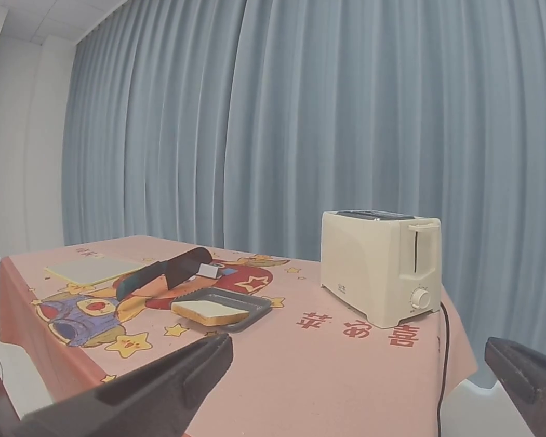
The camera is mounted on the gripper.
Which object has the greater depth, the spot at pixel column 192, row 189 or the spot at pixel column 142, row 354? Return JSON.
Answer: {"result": "spot at pixel column 192, row 189"}
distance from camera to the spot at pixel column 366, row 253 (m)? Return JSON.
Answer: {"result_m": 0.390}
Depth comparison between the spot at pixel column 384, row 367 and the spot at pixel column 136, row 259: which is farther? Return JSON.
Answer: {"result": "spot at pixel column 136, row 259"}
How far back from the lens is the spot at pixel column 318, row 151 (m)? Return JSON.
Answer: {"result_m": 1.255}
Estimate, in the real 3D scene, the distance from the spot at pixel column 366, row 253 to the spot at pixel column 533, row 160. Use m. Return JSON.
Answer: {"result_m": 1.007}
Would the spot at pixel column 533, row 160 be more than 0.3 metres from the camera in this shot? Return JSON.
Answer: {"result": true}
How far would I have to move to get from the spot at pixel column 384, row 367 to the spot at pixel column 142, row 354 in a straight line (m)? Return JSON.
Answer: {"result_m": 0.304}
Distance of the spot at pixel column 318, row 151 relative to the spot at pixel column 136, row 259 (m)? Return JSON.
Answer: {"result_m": 0.881}
